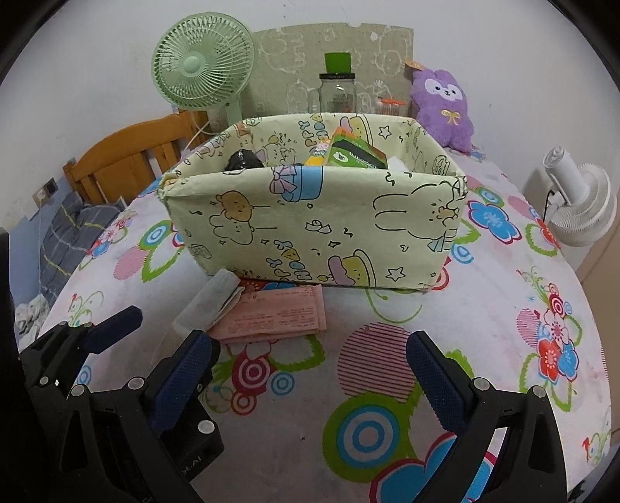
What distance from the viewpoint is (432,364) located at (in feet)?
0.268

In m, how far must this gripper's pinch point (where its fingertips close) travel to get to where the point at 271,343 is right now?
0.041

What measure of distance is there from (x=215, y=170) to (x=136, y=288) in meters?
0.147

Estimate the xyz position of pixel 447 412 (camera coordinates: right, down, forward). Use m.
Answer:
(0.050, 0.053, 0.063)

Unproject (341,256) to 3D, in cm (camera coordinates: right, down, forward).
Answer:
(2.2, -0.6, 15.4)

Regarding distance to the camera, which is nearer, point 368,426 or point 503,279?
point 368,426

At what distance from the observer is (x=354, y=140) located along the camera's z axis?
172mm

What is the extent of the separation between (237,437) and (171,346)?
78mm

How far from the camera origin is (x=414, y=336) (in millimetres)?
103

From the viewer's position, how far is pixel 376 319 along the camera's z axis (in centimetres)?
16.1

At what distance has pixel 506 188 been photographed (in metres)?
0.280

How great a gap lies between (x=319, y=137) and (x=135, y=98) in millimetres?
750

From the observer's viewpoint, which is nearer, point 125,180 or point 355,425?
point 355,425

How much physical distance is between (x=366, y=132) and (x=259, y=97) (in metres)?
0.459

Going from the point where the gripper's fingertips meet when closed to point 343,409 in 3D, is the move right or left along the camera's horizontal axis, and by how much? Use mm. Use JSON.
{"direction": "right", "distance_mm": 20}

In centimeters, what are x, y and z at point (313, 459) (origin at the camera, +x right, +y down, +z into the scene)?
(0.3, 10.9, 10.2)

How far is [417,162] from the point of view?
0.570 ft

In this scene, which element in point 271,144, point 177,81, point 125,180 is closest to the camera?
point 271,144

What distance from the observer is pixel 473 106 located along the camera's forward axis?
1.309 feet

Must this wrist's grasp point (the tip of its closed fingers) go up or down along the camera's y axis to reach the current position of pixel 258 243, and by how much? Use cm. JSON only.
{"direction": "up", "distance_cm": 5.1}

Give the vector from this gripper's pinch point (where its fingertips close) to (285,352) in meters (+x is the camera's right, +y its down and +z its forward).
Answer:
(-0.016, 0.021, 0.022)

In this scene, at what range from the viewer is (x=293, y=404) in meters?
0.126

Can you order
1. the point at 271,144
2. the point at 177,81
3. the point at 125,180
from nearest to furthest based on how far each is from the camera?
the point at 271,144, the point at 177,81, the point at 125,180

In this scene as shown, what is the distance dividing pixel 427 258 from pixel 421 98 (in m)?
0.445

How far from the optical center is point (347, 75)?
0.336 meters

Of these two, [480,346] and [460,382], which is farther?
[480,346]

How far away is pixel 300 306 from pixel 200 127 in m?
0.630
